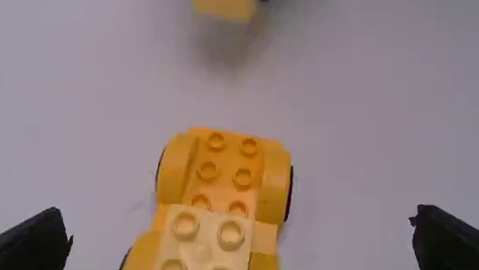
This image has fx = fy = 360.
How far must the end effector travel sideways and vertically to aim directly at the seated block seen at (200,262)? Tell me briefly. It needs 1 cm left and 3 cm down.
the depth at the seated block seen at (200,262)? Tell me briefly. Roughly 12 cm.
